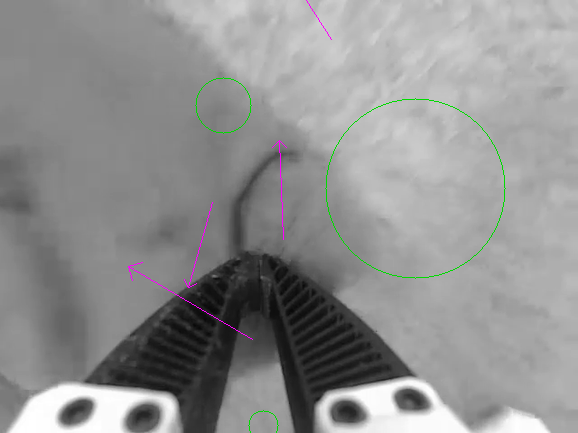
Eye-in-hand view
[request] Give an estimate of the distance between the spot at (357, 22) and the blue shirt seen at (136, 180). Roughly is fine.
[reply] 9cm
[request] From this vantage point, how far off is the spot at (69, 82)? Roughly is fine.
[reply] 13cm
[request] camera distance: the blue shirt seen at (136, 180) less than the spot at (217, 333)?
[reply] No
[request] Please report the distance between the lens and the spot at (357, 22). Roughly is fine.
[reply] 13cm
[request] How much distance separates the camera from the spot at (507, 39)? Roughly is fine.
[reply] 14cm
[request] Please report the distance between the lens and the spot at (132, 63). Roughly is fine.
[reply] 13cm
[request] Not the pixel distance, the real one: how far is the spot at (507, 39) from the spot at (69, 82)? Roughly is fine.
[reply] 14cm
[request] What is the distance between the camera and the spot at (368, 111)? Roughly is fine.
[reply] 14cm
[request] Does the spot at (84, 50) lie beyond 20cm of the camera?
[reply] No
